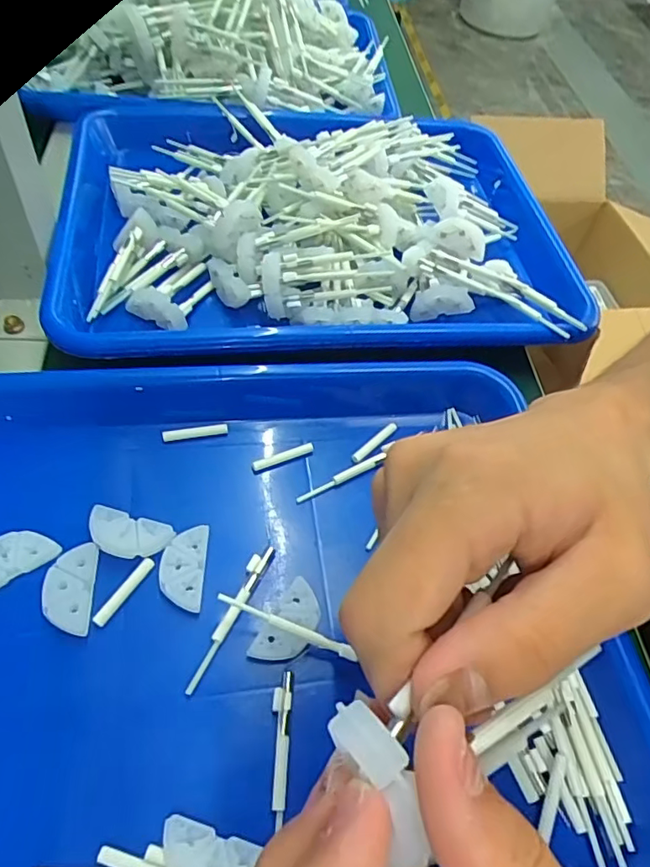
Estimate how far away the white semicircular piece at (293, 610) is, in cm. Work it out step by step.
Opposite edges: (302, 577), (257, 662)
Real size ≈ 4.1 cm
Size in pixels = √((302 − 257)² + (662 − 577)²) = 96 px
Focal length ≈ 560 px
Depth = focal length × real size / size in pixels = 560 × 4.1 / 96 = 23.9 cm
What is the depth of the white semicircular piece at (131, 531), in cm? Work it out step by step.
Opposite edges: (88, 517), (170, 541)
Real size ≈ 3.9 cm
Size in pixels = √((170 − 88)² + (541 − 517)²) = 85 px
Depth = focal length × real size / size in pixels = 560 × 3.9 / 85 = 25.7 cm
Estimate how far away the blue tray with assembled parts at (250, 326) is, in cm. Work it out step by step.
Opposite edges: (39, 304), (597, 304)
Real size ≈ 38.6 cm
Size in pixels = 597 − 39 = 558 px
Depth = focal length × real size / size in pixels = 560 × 38.6 / 558 = 38.7 cm
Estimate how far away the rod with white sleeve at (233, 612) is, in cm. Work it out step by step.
Opposite edges: (269, 547), (184, 693)
Real size ≈ 7.3 cm
Size in pixels = √((269 − 184)² + (693 − 547)²) = 169 px
Depth = focal length × real size / size in pixels = 560 × 7.3 / 169 = 24.2 cm
